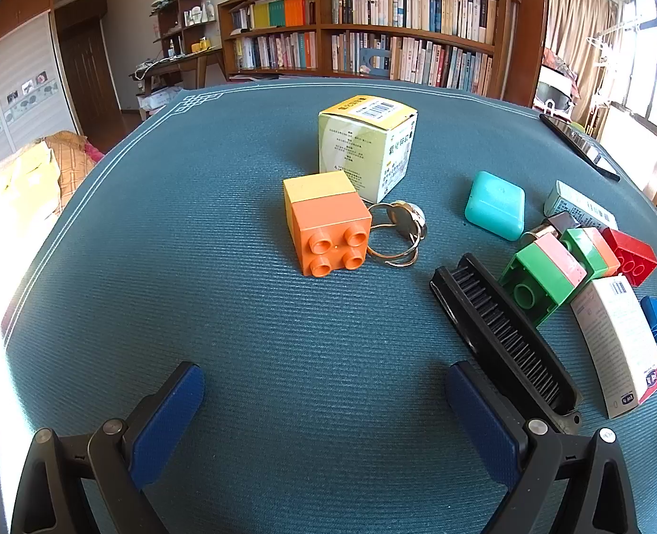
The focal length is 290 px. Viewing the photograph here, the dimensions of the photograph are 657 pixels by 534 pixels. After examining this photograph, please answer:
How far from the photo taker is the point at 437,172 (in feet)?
0.657

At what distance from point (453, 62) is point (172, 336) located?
1256mm

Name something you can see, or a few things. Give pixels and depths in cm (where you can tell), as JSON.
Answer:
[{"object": "yellow-green medicine box", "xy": [366, 147], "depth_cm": 14.7}, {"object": "turquoise case", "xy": [496, 204], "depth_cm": 15.4}, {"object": "black comb", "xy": [503, 329], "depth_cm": 10.8}, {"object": "key ring", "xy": [398, 235]}]

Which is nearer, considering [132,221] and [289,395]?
[289,395]

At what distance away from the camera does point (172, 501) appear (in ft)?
0.233

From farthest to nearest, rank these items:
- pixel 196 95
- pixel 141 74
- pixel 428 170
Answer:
pixel 141 74
pixel 196 95
pixel 428 170

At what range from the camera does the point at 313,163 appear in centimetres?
20.5

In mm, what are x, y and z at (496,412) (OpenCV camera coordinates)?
(51, 43, 69)

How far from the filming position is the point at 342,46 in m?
1.083

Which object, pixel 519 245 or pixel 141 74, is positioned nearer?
pixel 519 245

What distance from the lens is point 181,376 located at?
0.289 ft

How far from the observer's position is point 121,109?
3.176 metres

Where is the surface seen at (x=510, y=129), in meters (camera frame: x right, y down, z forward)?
(0.231, -0.178, 0.287)

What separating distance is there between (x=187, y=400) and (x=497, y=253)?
0.559 feet

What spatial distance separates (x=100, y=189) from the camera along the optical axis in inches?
8.23

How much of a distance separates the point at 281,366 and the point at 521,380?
0.319 feet

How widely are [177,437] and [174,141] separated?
28.6cm

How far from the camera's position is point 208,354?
0.371 feet
